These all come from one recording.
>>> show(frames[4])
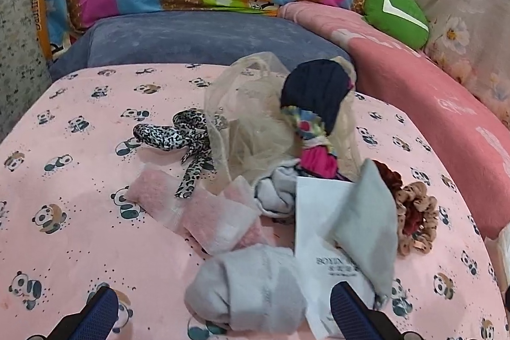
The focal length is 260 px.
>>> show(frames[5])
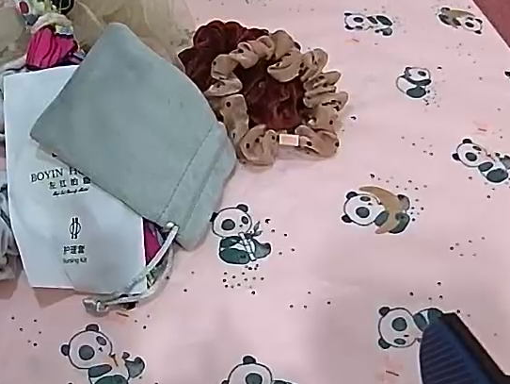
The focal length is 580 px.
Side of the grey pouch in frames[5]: left.
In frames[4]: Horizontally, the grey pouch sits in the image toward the right.
